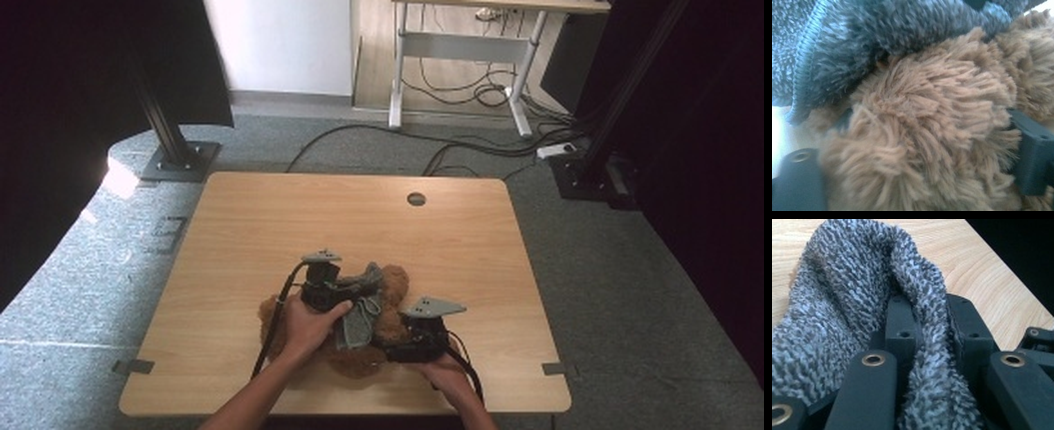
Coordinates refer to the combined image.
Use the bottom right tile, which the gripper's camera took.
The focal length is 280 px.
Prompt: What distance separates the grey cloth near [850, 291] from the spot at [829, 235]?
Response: 3.0 cm.

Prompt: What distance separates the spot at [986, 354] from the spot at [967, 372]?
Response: 0.8 cm.

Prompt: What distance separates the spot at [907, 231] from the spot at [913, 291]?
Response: 25.9 cm.

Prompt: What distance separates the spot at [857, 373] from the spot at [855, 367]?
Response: 0.3 cm.

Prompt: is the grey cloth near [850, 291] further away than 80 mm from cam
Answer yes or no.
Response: Yes.

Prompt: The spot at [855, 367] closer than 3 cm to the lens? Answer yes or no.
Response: No.

